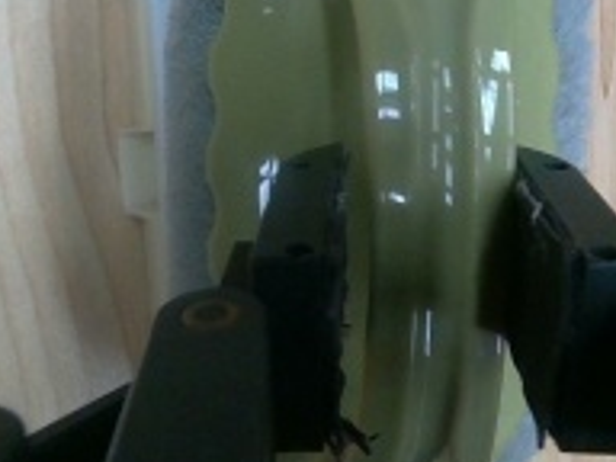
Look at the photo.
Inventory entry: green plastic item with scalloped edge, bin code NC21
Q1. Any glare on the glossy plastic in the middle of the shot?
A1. Yes, there are several bright white reflections on it.

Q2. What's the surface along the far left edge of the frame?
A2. It's a pale surface with visible wood grain.

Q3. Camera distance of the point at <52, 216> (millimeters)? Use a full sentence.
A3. Along the camera's viewing axis, the point at <52, 216> is 149 millimetres out.

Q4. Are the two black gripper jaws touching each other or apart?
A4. They're apart, with part of a green object between them.

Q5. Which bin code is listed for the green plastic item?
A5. Bin code NC21

